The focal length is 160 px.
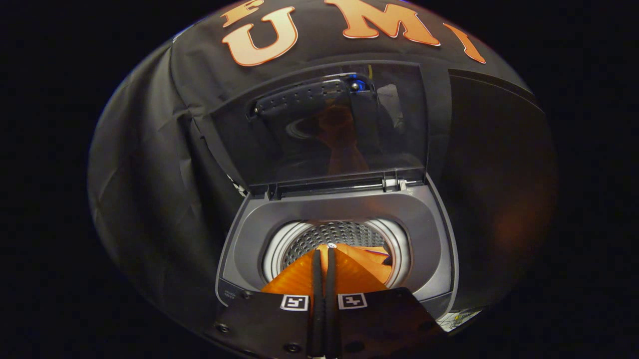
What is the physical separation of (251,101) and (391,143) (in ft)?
0.778

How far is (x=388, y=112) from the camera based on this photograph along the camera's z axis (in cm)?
19.9

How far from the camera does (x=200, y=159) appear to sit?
53.4 centimetres

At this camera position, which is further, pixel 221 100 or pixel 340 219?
pixel 221 100

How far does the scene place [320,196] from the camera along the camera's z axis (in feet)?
0.916

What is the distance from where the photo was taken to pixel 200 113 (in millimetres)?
459

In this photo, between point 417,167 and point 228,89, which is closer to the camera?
point 417,167

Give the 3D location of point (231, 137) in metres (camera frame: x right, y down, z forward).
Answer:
(-0.178, -0.098, 0.260)

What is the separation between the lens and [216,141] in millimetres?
572

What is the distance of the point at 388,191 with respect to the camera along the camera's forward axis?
0.812 ft

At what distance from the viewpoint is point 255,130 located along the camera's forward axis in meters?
0.248

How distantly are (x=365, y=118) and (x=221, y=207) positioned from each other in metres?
0.769

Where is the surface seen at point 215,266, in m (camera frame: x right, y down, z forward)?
(-0.509, 0.450, 0.515)

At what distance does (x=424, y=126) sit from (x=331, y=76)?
16.0 centimetres

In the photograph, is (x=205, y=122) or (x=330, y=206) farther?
(x=205, y=122)

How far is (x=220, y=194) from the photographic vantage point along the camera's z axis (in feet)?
2.197

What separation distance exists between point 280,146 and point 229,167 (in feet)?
1.795

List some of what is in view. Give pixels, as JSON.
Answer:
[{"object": "black cloth wall", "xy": [150, 165]}]
